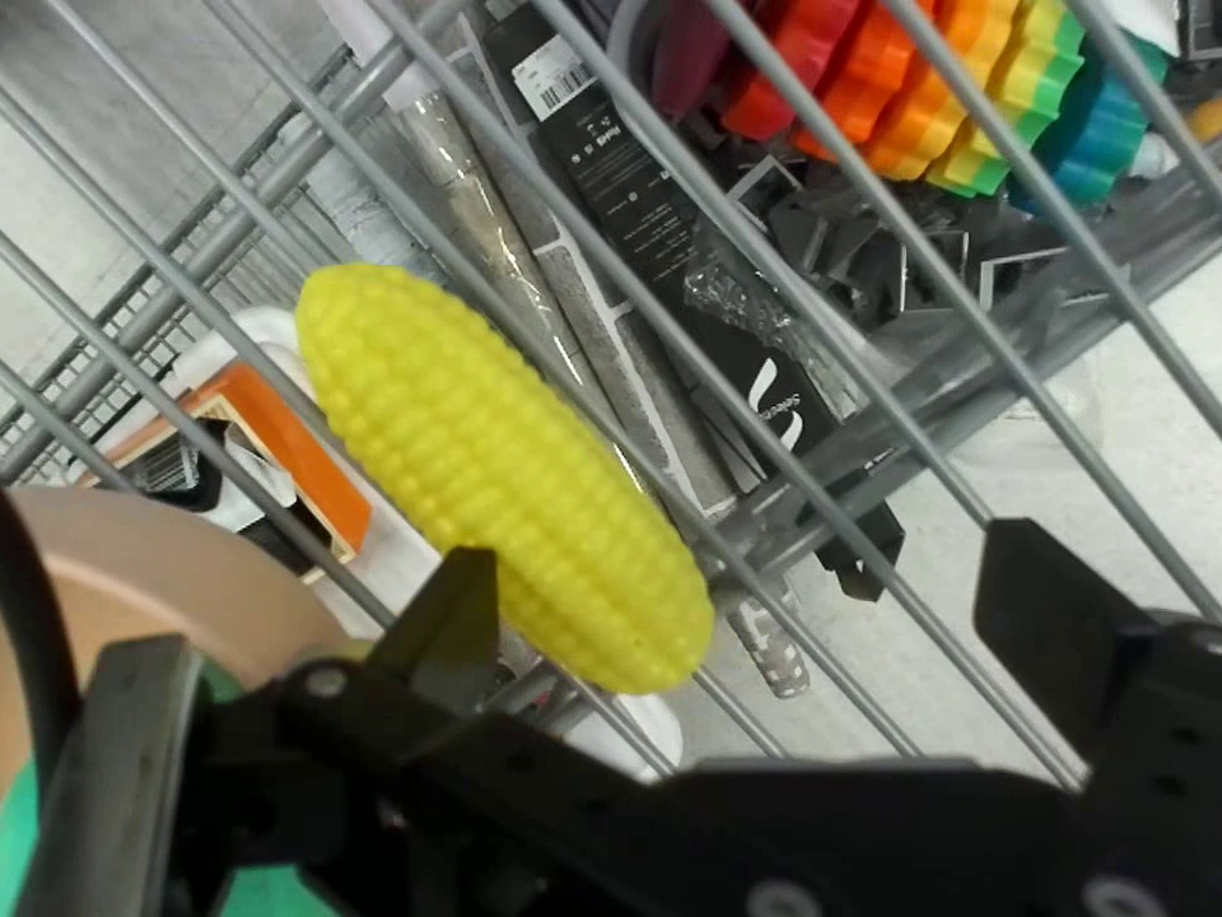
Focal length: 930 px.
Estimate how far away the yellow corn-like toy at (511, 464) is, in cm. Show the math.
True size ≈ 3.3 cm
Edges: (429, 544), (572, 406)
Apparent size = √((572 - 429)² + (544 - 406)²) = 199 px
Distance = focal length × true size / apparent size = 930 × 3.3 / 199 = 15.4 cm
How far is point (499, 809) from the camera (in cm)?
8.4
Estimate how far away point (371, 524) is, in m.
0.626
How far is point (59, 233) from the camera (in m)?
0.886
